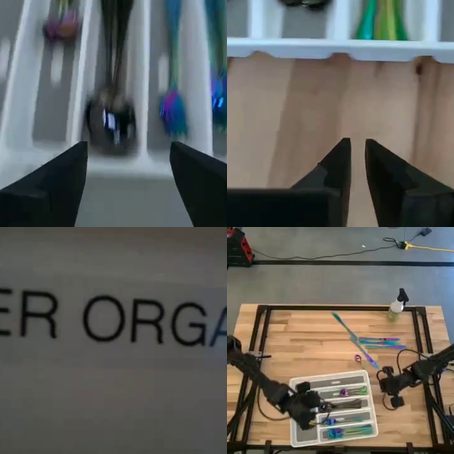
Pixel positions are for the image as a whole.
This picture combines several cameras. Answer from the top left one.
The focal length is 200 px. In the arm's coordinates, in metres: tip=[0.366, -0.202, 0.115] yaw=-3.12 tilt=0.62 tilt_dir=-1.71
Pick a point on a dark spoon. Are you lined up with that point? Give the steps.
Dark spoon: at (111, 116)
Spot straight below the gripper: (106, 158)
Error right in the picture ~ 0.004 m
Error up in the picture ~ 0.039 m
Picture right, in the arm's axes = (cos(yaw), sin(yaw)) = (cos(-3.12), sin(-3.12)) = (-1.000, -0.022)
Picture up, in the arm's axes = (-sin(yaw), cos(yaw)) = (0.022, -1.000)
Move = error right * picture right + error up * picture up = 0.004 * (-1.000, -0.022) + 0.039 * (0.022, -1.000) = (-0.003, -0.039) m
Goal = tip + move = (0.366, -0.202) + (-0.003, -0.039) = (0.363, -0.241) m
Distance to move = sqrt((-0.003)**2 + (-0.039)**2) = 0.039 m
Lined up (within 0.02 m)? 0.039 >= 0.02, so no
